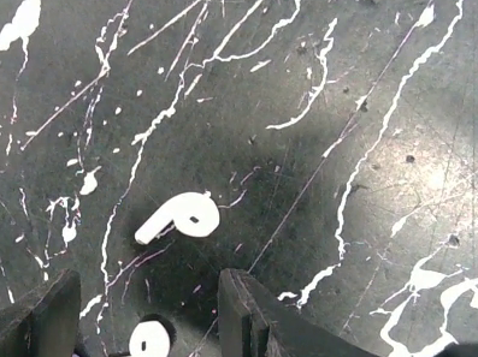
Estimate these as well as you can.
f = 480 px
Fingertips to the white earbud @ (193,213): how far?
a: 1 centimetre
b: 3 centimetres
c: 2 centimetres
b
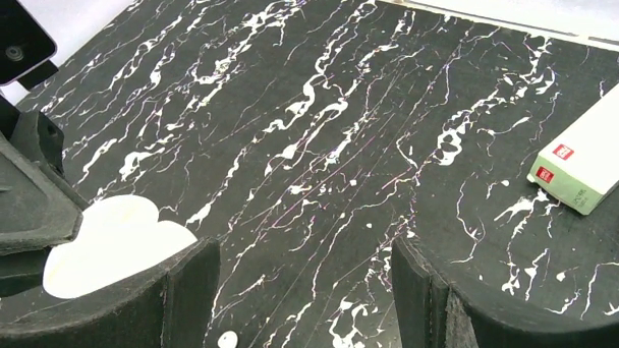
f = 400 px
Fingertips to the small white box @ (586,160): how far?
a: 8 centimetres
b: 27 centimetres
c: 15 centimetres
b
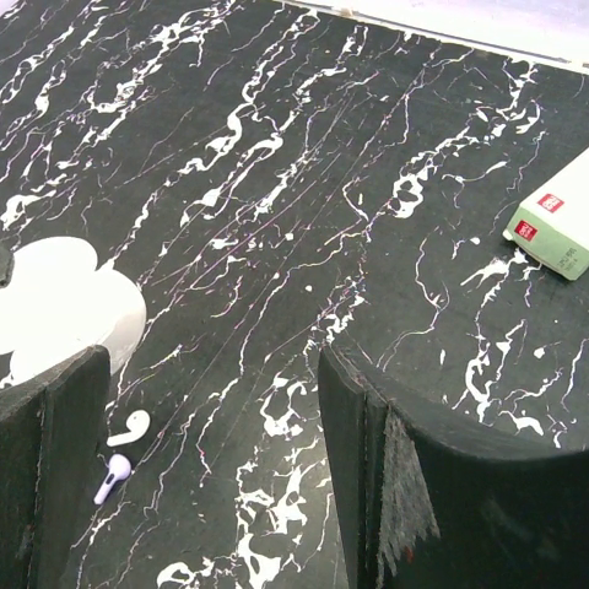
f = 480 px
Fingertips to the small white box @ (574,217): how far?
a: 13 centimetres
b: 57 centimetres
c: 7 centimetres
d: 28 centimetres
d
